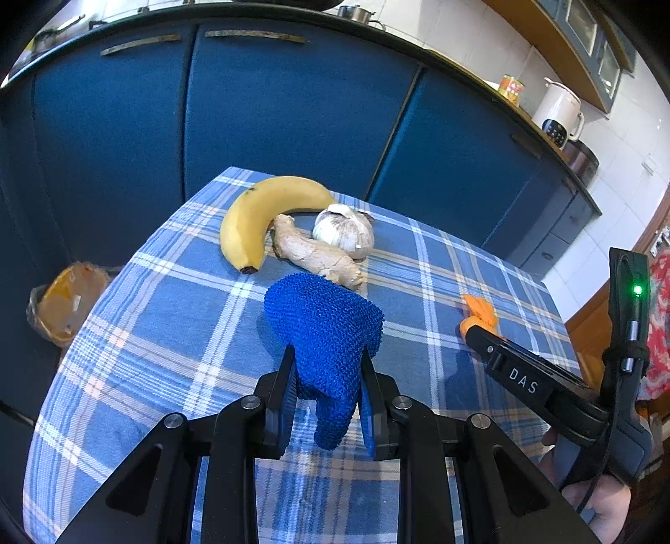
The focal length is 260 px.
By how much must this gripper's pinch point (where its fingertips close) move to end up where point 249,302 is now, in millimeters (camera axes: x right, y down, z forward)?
(-55, -23, 42)

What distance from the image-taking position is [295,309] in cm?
11.4

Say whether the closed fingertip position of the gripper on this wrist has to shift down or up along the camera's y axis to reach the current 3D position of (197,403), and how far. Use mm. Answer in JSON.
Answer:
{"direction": "down", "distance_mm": 30}

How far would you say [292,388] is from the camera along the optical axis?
89 mm

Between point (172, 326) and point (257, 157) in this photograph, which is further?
point (257, 157)

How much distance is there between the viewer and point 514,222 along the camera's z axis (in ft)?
2.235

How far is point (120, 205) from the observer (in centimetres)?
38.3

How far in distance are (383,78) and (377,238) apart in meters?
0.314

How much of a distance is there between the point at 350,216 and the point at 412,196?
1.310 ft

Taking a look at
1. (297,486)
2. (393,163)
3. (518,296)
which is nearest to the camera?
(297,486)

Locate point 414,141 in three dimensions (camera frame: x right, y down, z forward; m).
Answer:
(0.169, -0.286, 0.435)

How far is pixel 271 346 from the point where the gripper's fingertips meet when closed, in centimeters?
4.4

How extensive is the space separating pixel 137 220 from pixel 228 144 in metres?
0.257

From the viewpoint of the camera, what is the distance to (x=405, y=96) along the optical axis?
35.8 centimetres

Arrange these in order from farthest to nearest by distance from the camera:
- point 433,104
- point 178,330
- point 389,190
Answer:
point 389,190
point 433,104
point 178,330

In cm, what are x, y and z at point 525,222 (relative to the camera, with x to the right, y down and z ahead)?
(68.7, -22.1, 69.3)

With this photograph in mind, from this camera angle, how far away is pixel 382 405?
0.072 m

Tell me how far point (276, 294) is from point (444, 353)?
143 mm

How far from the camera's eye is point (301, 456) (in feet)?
0.380

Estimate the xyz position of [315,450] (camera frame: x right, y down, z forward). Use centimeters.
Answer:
(-0.7, 8.9, 12.0)

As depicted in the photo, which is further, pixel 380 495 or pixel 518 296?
pixel 518 296

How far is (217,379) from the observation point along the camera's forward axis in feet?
0.432

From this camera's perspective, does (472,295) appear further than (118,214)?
No

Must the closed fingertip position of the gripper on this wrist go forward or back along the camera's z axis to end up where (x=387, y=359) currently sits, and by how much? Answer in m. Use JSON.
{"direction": "forward", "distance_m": 0.042}

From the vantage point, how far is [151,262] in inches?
6.63

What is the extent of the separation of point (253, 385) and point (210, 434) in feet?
0.242

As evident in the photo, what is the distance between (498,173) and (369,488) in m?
0.711
